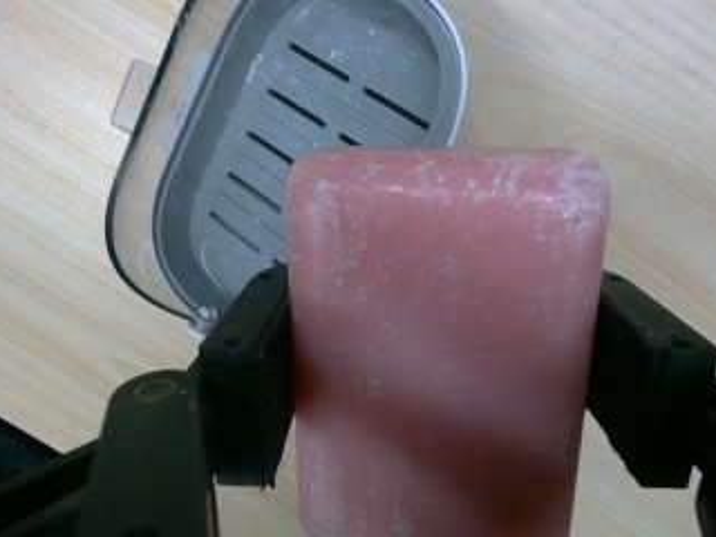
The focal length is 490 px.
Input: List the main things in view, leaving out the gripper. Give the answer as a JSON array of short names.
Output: ["pink soap bar", "grey slotted soap dish with a clear lid", "light wood-grain surface"]
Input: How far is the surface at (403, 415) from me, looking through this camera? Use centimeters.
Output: 7.7 centimeters
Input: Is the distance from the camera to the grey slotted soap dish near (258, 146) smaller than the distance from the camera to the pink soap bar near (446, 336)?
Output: no
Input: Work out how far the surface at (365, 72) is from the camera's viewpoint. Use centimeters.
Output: 15.4 centimeters
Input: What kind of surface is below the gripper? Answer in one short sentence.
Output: It is a light surface with a wood grain pattern.
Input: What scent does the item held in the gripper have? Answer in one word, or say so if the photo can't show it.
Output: Unknown
